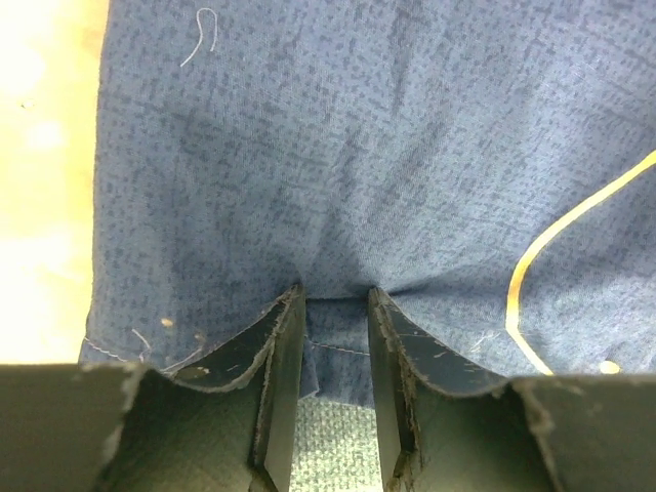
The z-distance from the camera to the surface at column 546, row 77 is 5 inches.
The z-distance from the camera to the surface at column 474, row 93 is 5 inches.
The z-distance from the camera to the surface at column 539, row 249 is 6 inches.
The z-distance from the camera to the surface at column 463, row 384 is 3 inches.
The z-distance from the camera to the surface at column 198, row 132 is 5 inches.
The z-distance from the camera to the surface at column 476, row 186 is 5 inches.
